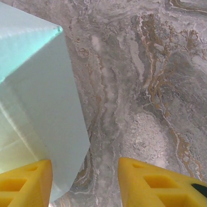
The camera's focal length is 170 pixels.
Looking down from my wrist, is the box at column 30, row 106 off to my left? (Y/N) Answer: Y
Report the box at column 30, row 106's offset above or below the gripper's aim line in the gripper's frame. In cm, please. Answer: up: 3.7
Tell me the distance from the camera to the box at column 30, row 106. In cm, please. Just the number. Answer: 7.7
